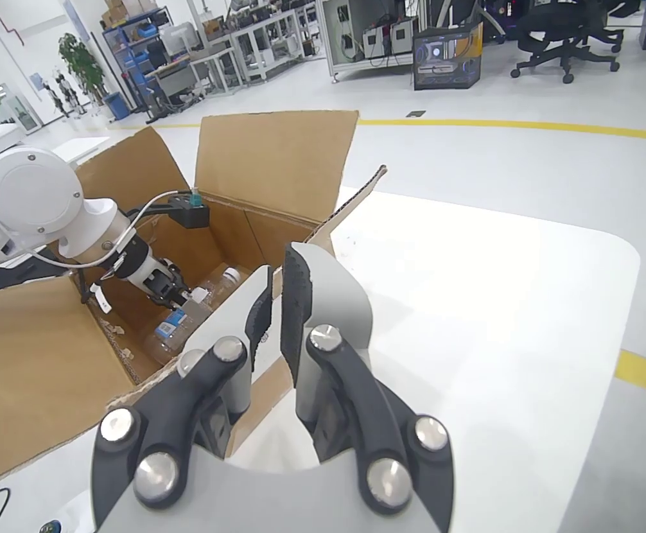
**distance camera the surface at (424, 471)
A. 131 millimeters B. 66 millimeters C. 33 millimeters D. 260 millimeters**
B. 66 millimeters

**distance camera the surface at (167, 352)
A. 286 millimeters B. 414 millimeters C. 873 millimeters D. 602 millimeters**
B. 414 millimeters

**distance camera the box at pixel (272, 154)
A. 933 millimeters B. 596 millimeters C. 1461 millimeters D. 380 millimeters**
D. 380 millimeters

